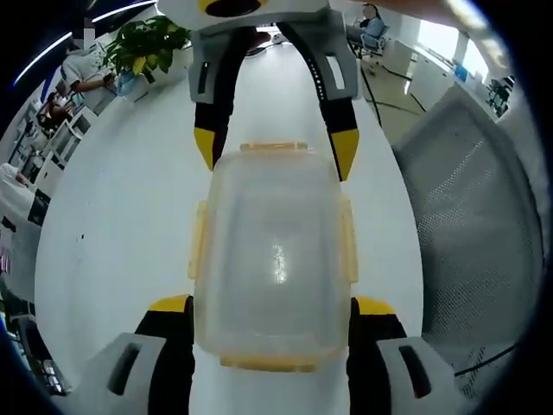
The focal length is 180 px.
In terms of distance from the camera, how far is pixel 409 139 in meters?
0.213

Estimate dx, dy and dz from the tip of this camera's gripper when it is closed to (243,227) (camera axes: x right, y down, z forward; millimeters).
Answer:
(-26, -37, 39)

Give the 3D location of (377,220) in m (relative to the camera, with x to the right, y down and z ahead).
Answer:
(0.123, 0.009, 0.196)

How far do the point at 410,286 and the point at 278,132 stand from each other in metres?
0.283

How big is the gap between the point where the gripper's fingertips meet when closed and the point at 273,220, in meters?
0.058

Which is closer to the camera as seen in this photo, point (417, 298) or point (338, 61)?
point (338, 61)

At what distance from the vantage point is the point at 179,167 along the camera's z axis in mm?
254

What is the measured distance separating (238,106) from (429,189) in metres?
0.368

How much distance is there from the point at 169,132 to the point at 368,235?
38.7 cm

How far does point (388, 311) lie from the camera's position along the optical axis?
7.4 cm

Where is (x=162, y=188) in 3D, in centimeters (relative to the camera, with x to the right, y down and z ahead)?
(-17.0, -3.9, 24.0)

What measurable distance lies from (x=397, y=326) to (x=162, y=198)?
29.1 cm

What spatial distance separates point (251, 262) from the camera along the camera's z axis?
150 mm

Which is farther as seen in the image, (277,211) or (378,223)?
(378,223)

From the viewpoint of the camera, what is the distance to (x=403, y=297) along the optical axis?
15.4 cm

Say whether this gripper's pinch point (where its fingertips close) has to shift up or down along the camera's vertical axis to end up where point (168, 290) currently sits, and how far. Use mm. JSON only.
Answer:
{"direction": "down", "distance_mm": 40}

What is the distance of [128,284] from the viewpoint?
180 mm

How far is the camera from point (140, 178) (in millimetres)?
256

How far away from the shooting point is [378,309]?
0.079m

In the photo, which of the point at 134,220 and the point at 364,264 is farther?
the point at 134,220

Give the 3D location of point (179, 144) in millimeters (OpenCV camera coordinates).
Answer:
(-170, -122, 278)

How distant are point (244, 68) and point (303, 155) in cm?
45.1

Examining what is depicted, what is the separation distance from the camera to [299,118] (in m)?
0.279

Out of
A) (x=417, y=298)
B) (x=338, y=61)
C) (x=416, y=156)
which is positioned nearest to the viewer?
(x=338, y=61)

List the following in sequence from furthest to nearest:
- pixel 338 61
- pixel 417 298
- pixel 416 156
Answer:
pixel 416 156, pixel 417 298, pixel 338 61

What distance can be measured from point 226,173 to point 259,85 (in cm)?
30.1

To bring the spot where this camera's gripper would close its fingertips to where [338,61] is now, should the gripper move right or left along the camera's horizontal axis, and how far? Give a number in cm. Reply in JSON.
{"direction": "right", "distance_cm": 4.2}
